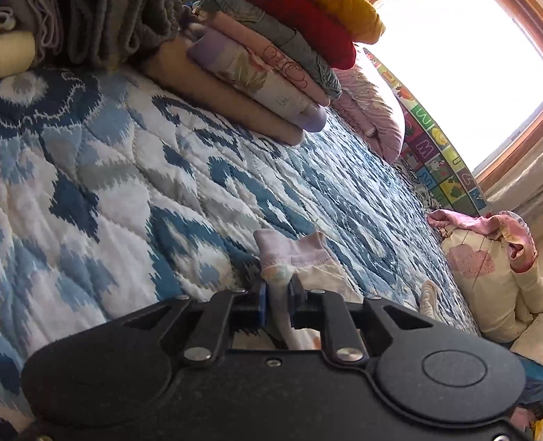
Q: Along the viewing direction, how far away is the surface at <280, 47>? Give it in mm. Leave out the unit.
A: 243
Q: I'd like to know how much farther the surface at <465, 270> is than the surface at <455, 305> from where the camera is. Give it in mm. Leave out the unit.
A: 230
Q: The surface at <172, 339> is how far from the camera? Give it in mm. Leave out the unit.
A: 71
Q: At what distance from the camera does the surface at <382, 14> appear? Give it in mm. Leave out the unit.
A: 1217
